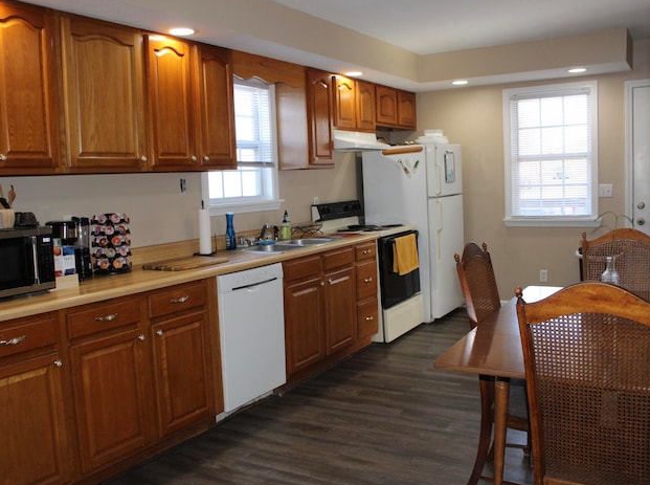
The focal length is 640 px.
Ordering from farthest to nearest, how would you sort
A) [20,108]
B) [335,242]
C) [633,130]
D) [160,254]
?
[633,130]
[335,242]
[160,254]
[20,108]

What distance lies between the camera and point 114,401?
292 centimetres

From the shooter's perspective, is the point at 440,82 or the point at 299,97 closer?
the point at 299,97

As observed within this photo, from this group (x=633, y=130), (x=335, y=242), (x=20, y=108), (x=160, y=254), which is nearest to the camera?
(x=20, y=108)

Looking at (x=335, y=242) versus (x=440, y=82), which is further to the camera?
(x=440, y=82)

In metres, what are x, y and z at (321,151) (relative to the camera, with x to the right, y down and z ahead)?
(-0.02, -0.71, 5.04)

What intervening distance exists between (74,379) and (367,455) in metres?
1.44

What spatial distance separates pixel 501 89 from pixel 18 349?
5.03 metres

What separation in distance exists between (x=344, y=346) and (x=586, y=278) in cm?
185

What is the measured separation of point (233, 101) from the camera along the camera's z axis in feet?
13.3

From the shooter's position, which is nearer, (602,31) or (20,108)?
(20,108)

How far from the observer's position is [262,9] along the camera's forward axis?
3.85 m

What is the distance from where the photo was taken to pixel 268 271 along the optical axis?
3820mm

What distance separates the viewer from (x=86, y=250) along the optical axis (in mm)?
3288

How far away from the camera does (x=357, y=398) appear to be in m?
4.00

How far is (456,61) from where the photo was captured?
227 inches

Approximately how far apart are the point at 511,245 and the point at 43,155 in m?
4.59

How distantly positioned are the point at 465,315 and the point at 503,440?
149 inches

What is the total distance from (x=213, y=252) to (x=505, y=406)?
91.8 inches

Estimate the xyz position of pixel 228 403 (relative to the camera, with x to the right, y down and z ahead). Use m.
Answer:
(-0.54, 0.90, 3.59)

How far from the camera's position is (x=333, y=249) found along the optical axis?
456 centimetres

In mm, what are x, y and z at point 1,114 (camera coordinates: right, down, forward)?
(-1377, -543, 2740)

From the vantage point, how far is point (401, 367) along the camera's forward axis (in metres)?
4.61
